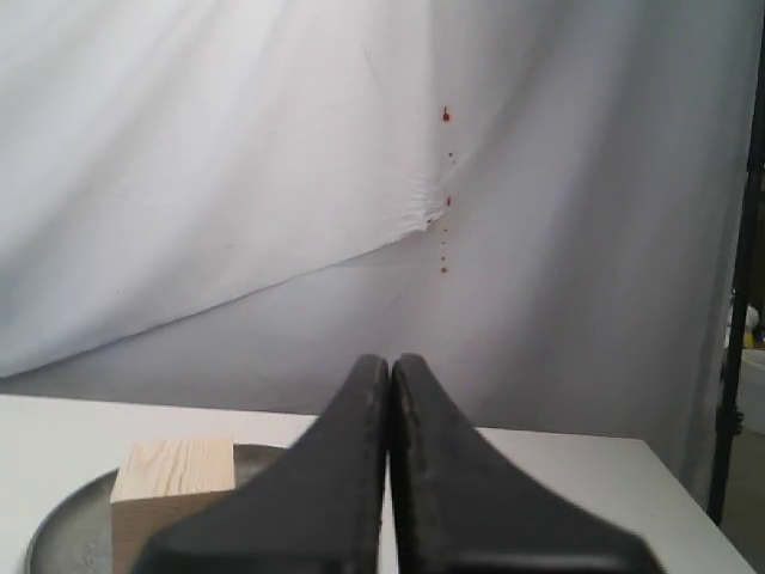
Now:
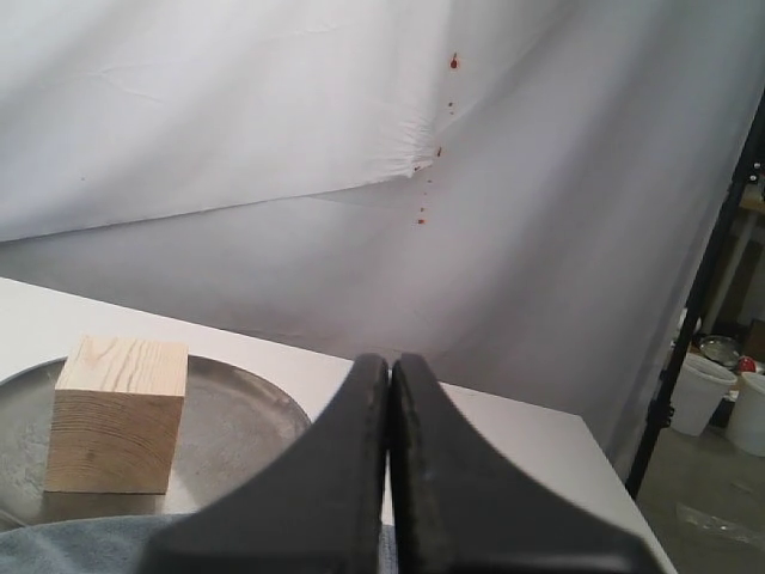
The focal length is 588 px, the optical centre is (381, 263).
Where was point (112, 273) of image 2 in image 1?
[158, 374]
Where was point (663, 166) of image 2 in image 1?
[673, 172]
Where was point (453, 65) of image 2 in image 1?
[446, 118]
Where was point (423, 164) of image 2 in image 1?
[435, 215]
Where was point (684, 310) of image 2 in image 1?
[730, 306]
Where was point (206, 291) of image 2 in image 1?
[248, 376]
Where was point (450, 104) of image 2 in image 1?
[450, 155]
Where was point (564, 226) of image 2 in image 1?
[587, 249]
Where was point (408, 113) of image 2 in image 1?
[410, 170]
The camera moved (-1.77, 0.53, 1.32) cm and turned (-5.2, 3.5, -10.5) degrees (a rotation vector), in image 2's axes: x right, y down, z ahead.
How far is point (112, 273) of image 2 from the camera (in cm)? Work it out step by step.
In image 1: (158, 374)
Lens distortion: small
Without the rotation = (158, 374) rotated by (5.2, -3.5, 10.5) degrees = (106, 276)
Shift in x = 106 - 112 = -6 px, too small to triangulate
Depth by eye ≈ 97.0 cm
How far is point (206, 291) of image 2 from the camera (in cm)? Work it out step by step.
In image 1: (248, 376)
Lens distortion: small
Without the rotation = (248, 376) rotated by (5.2, -3.5, 10.5) degrees = (198, 294)
Shift in x = 198 - 206 = -8 px, too small to triangulate
Depth by eye ≈ 98.3 cm
